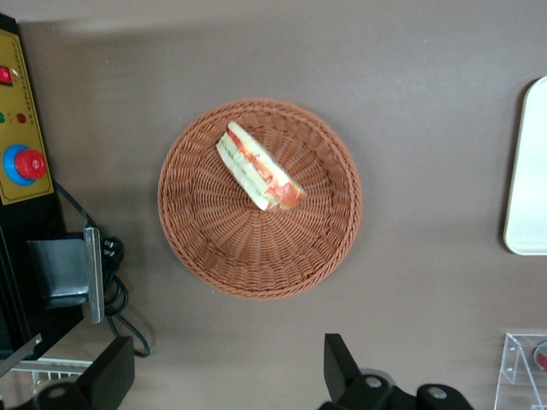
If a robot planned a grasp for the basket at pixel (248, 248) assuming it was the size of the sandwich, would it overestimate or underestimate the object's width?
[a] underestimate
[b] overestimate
a
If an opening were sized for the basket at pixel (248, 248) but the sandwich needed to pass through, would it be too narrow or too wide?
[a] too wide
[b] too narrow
a
